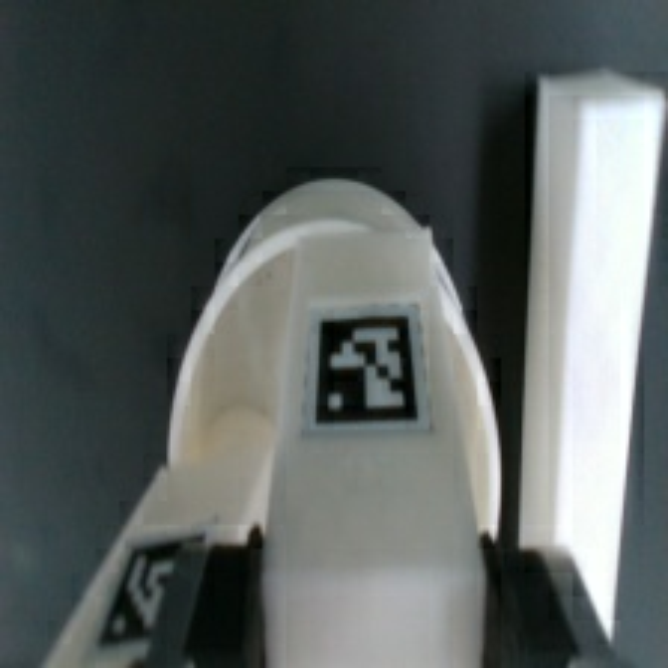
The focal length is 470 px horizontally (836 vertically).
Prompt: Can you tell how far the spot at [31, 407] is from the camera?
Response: 7in

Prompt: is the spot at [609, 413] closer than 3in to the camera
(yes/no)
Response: No

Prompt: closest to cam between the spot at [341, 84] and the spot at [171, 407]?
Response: The spot at [341, 84]

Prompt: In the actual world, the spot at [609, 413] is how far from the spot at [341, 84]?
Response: 4in

